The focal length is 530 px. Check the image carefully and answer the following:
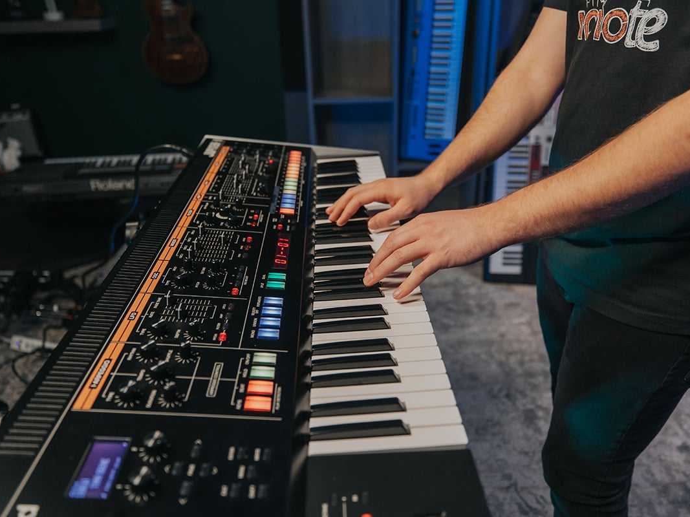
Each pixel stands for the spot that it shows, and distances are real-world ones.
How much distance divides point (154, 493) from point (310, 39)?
7.71 feet

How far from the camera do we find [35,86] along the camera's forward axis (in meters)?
3.10

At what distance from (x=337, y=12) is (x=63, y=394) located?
2527mm

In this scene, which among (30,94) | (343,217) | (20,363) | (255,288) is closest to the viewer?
(255,288)

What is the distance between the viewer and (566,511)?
1.06m

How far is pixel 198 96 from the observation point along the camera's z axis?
3101 millimetres

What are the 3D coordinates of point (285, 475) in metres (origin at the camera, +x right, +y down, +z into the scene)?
(-0.07, 0.24, 0.59)

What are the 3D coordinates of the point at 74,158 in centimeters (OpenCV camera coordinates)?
(-155, -58, 305)

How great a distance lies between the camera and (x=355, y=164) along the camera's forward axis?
4.69 feet

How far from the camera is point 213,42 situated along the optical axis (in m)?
2.96

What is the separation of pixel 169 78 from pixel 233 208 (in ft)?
7.04

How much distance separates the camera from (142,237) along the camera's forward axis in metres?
1.02

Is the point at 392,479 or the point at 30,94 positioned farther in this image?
the point at 30,94

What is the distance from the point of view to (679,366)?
87cm

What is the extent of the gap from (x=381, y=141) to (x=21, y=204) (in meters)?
2.13

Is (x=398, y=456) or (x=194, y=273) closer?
(x=398, y=456)

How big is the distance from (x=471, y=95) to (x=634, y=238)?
1894 millimetres

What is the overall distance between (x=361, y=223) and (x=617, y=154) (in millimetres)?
551

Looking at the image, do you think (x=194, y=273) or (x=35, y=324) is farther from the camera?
(x=35, y=324)

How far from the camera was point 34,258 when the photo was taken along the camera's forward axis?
9.15ft

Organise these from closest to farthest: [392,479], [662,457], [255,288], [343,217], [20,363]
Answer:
[392,479], [255,288], [343,217], [662,457], [20,363]

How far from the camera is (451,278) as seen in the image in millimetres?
2742

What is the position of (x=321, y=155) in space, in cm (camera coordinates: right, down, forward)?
(-7, -31, 158)
